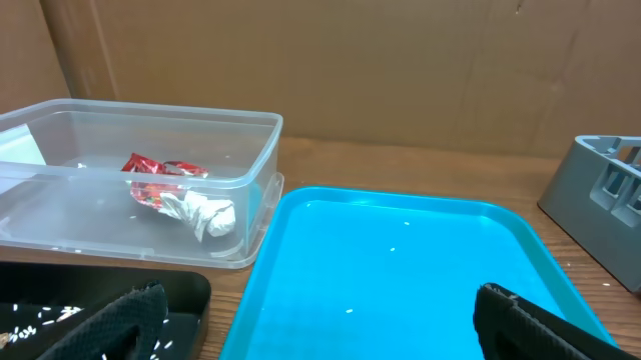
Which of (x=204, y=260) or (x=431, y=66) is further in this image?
(x=431, y=66)

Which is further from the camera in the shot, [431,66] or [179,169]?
[431,66]

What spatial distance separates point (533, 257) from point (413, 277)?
0.143 meters

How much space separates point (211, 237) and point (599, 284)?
0.395m

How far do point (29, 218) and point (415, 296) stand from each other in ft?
1.243

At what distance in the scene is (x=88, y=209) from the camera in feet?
0.984

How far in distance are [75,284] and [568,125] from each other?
2.401 feet

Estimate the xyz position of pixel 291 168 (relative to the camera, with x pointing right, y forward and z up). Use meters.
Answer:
(-0.046, 0.513, 0.019)

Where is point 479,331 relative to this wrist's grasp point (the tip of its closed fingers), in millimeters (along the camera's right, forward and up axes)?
(47, -2, -10)

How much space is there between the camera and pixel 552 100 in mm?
551

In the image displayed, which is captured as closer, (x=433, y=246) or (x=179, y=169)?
(x=433, y=246)

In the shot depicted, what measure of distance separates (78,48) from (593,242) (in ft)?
2.745

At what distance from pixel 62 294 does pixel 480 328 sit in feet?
1.063

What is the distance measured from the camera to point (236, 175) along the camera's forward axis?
456 mm

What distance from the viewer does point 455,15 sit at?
0.500m

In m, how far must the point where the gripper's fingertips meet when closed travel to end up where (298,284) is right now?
0.225

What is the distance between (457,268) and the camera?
0.338 metres

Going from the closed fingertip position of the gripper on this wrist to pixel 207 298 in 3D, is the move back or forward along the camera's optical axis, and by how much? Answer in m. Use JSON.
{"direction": "forward", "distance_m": 0.168}

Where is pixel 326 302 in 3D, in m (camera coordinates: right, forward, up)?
(0.004, 0.293, -0.110)

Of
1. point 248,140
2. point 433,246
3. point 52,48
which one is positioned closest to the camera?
point 433,246

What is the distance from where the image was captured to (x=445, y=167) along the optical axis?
0.547m

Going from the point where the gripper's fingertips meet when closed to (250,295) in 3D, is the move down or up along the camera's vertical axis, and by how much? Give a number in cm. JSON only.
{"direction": "down", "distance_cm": 6.6}

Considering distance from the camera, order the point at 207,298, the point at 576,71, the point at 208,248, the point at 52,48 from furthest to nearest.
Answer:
the point at 52,48
the point at 576,71
the point at 208,248
the point at 207,298

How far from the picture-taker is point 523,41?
51.0cm

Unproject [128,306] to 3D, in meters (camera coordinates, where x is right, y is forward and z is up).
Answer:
(-0.046, 0.078, -0.030)

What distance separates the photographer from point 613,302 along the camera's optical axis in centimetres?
31.3

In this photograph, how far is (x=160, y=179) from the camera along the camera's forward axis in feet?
0.878
